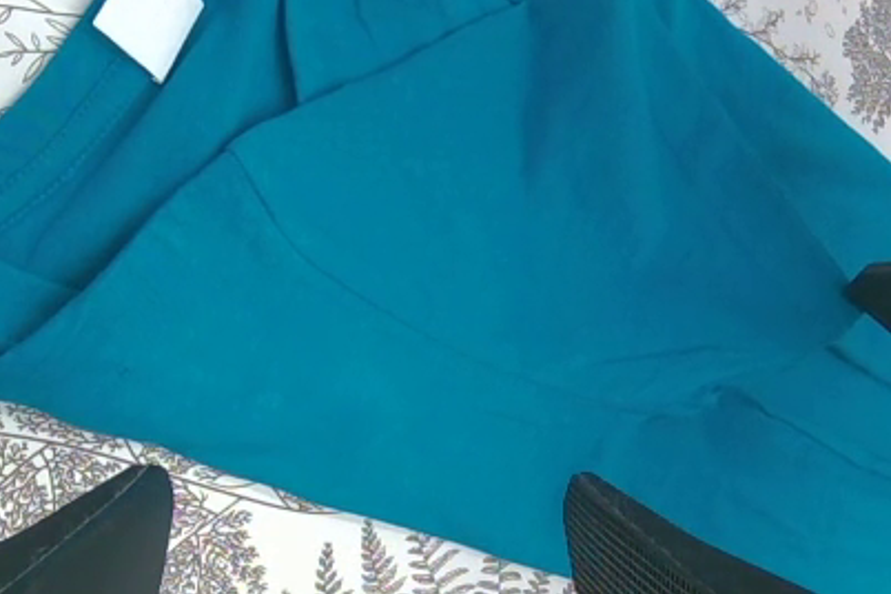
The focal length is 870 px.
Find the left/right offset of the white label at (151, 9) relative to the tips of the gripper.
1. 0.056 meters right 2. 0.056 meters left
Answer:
2.
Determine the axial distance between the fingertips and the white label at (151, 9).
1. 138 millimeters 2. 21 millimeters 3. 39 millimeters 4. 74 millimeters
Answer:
1.
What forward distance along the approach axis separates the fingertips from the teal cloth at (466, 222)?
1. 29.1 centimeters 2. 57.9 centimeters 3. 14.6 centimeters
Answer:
3.
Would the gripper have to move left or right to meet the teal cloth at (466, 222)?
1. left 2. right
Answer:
2.
